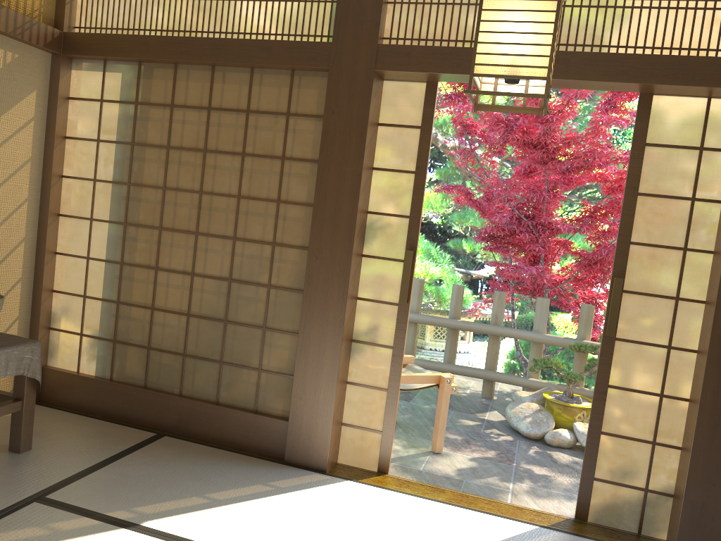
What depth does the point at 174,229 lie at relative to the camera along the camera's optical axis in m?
3.82

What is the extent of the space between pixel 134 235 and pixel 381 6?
6.62 ft

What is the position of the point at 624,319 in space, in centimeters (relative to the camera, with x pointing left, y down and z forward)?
(-136, 25, 321)

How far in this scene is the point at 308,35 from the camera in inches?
139

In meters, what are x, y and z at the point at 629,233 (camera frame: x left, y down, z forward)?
(-1.37, -0.19, 3.18)

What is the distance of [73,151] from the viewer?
401 cm

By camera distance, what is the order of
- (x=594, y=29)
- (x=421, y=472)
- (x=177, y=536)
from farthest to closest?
(x=421, y=472) > (x=594, y=29) > (x=177, y=536)

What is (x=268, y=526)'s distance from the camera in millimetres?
2818

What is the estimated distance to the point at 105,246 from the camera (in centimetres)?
397

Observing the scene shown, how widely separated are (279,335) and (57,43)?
7.46ft

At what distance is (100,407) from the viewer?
3.97 m

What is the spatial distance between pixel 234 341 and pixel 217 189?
919mm

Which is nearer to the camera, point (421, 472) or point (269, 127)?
point (269, 127)

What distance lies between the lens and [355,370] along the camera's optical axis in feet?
11.9

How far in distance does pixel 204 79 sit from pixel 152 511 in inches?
94.6

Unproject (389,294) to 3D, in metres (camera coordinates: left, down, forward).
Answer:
(-0.16, 0.14, 3.57)

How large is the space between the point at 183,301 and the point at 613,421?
2.54 metres

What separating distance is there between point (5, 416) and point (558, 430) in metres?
3.80

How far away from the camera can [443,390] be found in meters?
4.27

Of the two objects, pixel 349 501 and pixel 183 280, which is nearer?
pixel 349 501

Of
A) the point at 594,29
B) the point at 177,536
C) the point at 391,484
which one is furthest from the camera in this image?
the point at 391,484

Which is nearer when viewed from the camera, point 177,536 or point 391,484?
point 177,536

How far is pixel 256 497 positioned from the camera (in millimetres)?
3086
